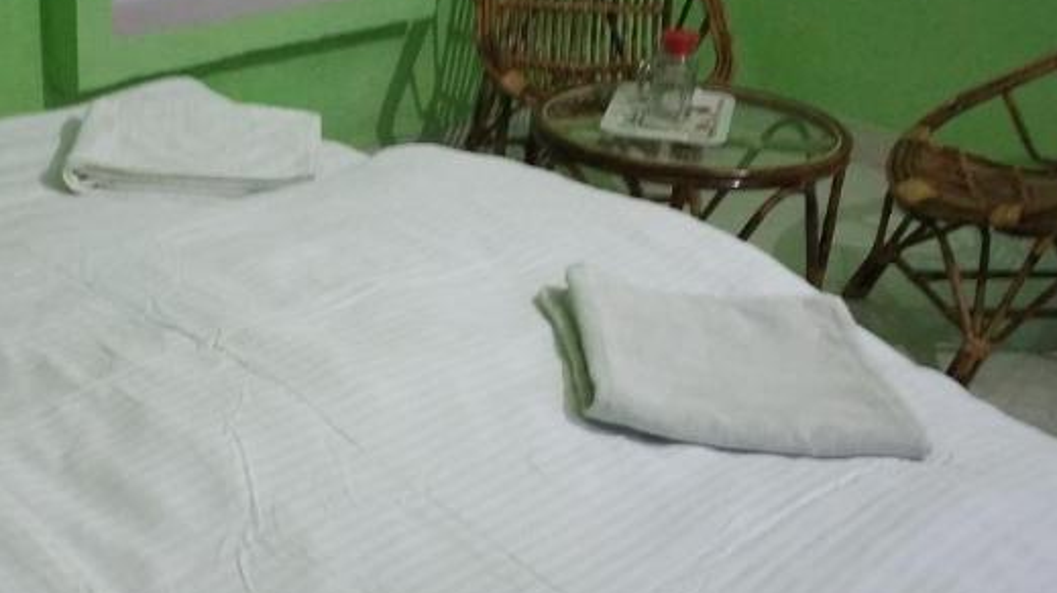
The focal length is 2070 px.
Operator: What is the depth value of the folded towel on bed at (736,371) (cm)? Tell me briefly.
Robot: The distance between the lens and the folded towel on bed at (736,371) is 226.2 centimeters.
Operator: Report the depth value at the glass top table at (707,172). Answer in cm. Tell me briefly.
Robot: Looking through the camera, the glass top table at (707,172) is about 311.3 centimeters away.
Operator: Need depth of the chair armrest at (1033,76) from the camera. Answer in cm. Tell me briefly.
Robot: The z-distance from the camera to the chair armrest at (1033,76) is 343.0 centimeters.
